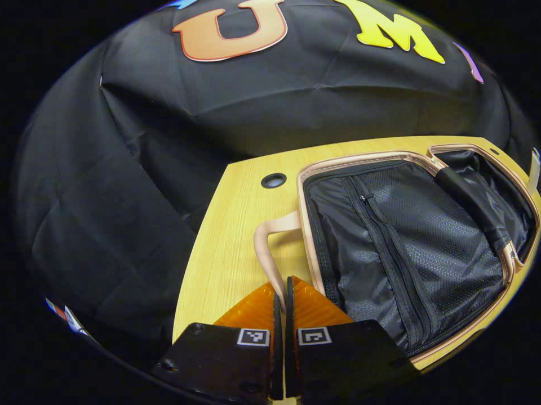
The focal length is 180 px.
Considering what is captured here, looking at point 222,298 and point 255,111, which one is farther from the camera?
point 255,111

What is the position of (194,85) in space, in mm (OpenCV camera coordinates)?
(-192, -322, 323)

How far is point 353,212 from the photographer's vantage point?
0.197 meters

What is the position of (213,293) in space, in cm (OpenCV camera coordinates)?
(-7.0, 12.3, 18.2)

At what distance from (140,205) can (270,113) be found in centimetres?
45.3

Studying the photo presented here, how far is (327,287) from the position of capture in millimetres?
136

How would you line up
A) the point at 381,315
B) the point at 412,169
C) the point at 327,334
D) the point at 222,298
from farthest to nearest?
the point at 412,169, the point at 222,298, the point at 381,315, the point at 327,334

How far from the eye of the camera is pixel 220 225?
0.283 m

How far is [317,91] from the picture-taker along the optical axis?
0.339 m

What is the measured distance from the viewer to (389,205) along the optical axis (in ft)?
0.621

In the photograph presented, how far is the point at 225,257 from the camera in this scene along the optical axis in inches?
8.90

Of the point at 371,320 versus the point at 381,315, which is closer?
the point at 371,320

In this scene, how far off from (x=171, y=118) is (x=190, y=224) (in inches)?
16.26

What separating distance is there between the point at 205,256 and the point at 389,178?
0.967 ft

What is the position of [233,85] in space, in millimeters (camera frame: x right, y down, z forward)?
(-94, -309, 333)

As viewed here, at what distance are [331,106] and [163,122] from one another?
44.2cm

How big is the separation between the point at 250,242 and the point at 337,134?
0.380m

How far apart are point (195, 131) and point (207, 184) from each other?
0.648ft

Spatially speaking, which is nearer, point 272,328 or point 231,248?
point 272,328

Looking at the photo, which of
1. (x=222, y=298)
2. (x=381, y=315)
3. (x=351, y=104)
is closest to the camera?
(x=381, y=315)

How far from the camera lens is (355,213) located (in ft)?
0.639

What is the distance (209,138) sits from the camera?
1.441 feet

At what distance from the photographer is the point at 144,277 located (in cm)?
45.7
